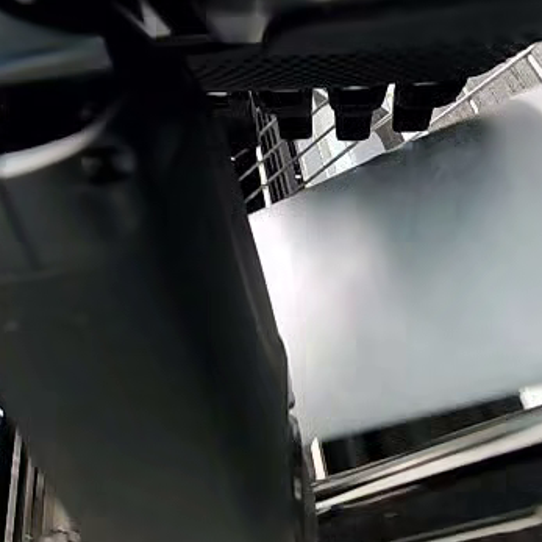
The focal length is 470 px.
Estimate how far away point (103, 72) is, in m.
0.05
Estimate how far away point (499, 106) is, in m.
0.12
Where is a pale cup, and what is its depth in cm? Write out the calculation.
Position in the image: (477, 264)
Edge pixels: (436, 130), (507, 394)
Span in the image = √((507 - 436)² + (394 - 130)²) = 273 px
Actual span ≈ 6.7 cm
Depth = focal length · actual span / span in the image = 470 · 6.7 / 273 = 11.5 cm
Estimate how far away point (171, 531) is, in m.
0.07
